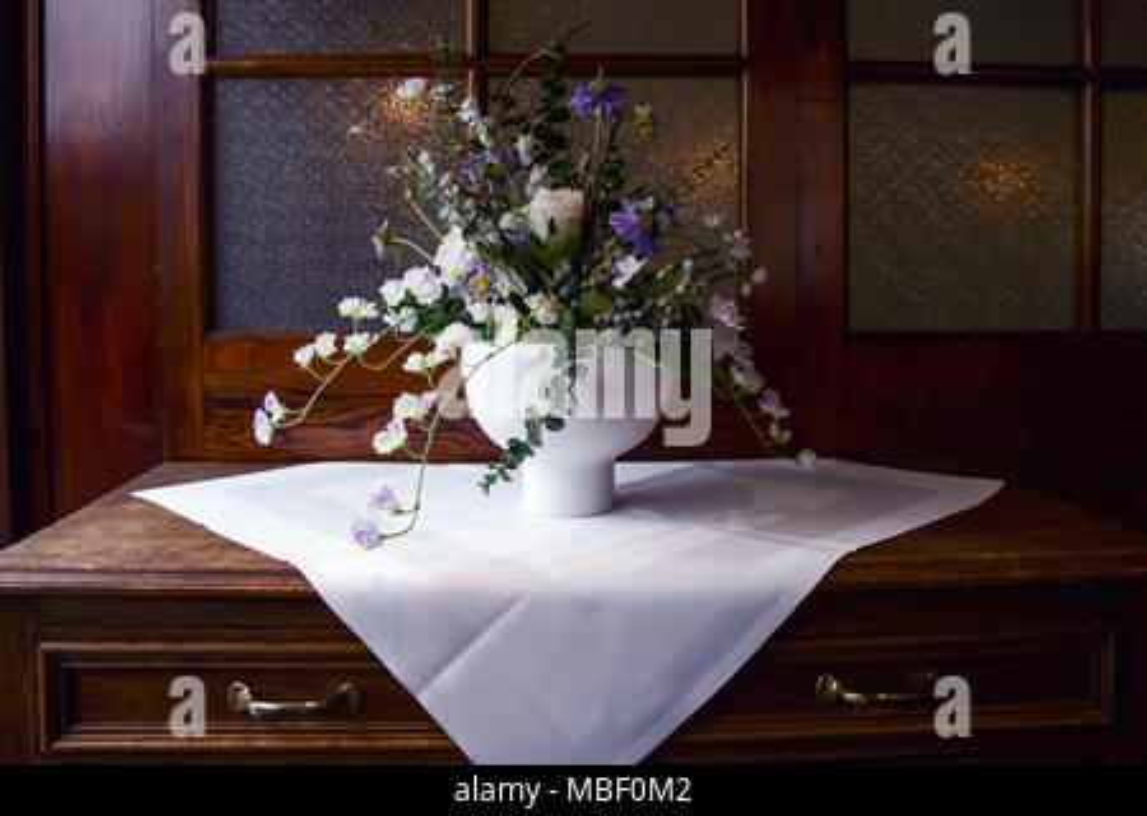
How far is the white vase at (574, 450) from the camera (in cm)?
98.2
